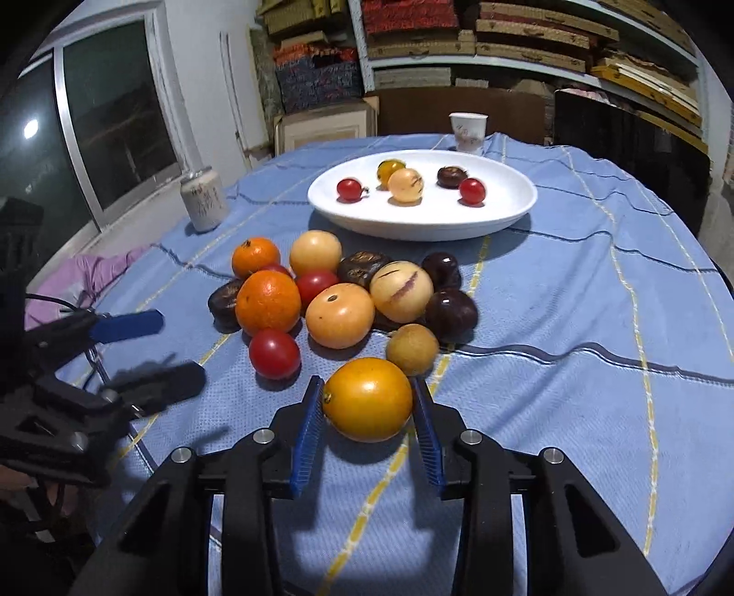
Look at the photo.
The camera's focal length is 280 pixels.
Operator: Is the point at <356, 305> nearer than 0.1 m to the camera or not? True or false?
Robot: False
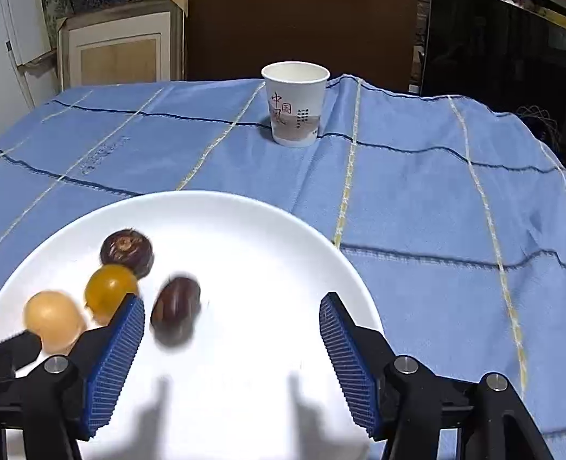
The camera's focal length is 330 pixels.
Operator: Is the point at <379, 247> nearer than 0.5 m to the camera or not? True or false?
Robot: True
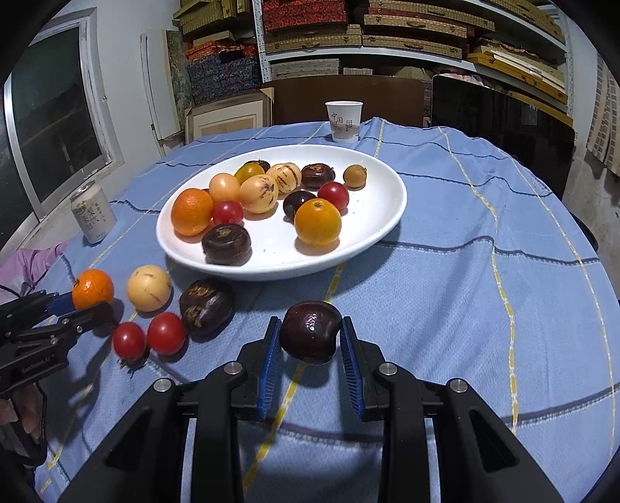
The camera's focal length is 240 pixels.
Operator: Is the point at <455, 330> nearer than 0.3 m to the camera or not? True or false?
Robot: True
